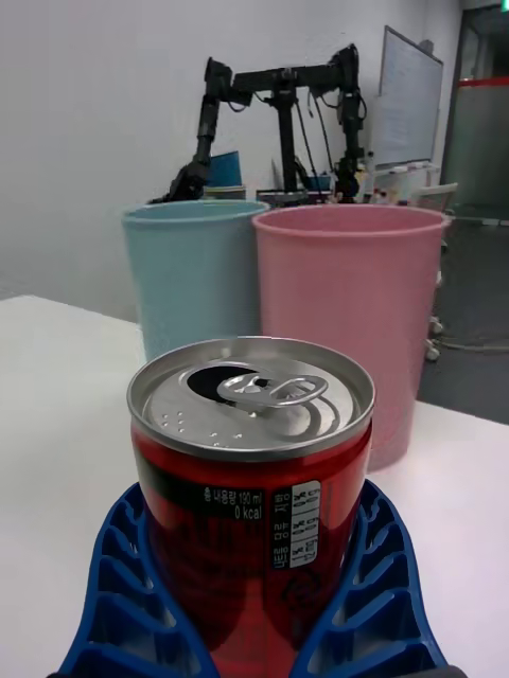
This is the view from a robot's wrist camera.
Looking through the camera, the spot at 70,35 is about one hundred forty-two centimetres away.
Comparing how far the spot at 30,389 and the spot at 492,322 are from the camera, the nearer is the spot at 30,389.
Measured from the camera, the spot at 221,109 is two hundred eight centimetres away.
In camera coordinates, the spot at 463,29 has a depth of five hundred seventy-two centimetres.
Seen from the camera, the spot at 147,303 lies at a depth of forty-four centimetres.
